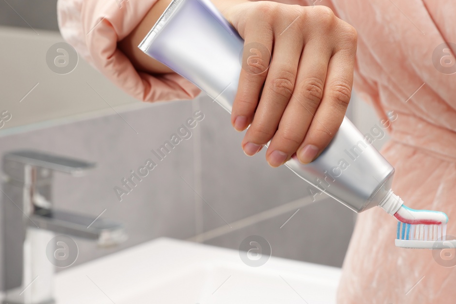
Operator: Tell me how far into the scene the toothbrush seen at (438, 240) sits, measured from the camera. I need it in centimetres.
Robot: around 65 cm
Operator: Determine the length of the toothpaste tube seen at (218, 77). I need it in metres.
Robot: around 0.16 m
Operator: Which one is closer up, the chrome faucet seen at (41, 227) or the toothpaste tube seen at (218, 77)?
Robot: the toothpaste tube
